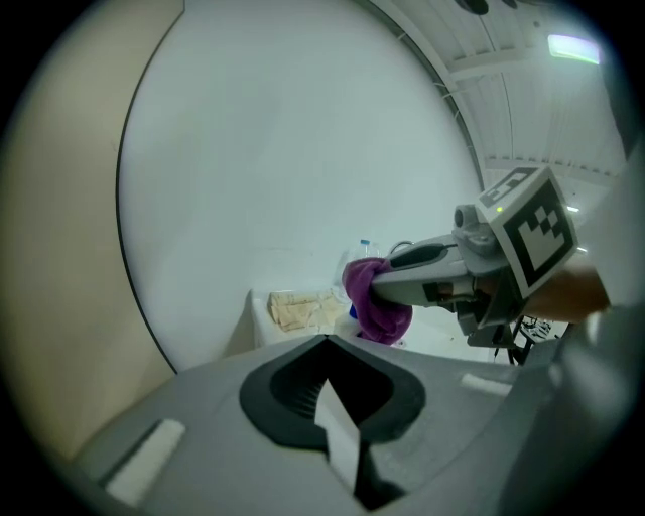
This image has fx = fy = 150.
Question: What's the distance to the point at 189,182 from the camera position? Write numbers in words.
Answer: twenty-seven centimetres

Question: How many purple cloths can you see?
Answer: I can see one purple cloth.

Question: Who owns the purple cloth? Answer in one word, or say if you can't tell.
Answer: Unknown

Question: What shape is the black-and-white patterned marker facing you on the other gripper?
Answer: The marker is square.

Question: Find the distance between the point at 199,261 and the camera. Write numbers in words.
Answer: thirty-two centimetres

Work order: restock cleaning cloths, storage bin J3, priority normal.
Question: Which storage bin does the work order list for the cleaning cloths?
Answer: The work order lists storage bin J3.

